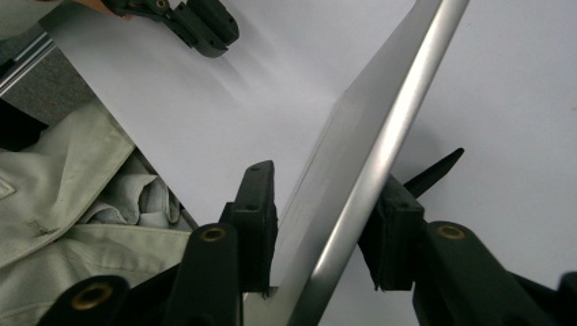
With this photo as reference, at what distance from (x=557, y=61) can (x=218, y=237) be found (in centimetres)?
26.5

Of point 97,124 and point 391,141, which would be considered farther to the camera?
point 97,124

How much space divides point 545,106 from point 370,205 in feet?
0.745

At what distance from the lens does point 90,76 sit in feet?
0.884

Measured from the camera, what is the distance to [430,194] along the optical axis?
20.9 centimetres

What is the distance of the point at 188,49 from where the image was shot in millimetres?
255

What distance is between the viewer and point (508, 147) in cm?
20.6

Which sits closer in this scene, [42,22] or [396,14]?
[396,14]

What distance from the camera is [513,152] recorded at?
8.05 inches

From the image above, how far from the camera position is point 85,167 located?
0.268 meters

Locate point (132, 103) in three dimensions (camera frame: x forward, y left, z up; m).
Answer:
(0.258, 0.136, 0.052)

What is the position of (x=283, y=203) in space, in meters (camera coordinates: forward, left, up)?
(0.224, 0.003, -0.030)

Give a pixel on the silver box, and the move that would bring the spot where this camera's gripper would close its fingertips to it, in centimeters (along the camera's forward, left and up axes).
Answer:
(368, 156), offset (-5.5, -0.7, 0.8)

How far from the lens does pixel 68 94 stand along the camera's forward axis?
1.010 metres

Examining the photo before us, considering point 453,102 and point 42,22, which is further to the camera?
point 42,22

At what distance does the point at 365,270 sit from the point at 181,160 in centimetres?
16.6

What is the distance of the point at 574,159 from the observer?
0.199 metres
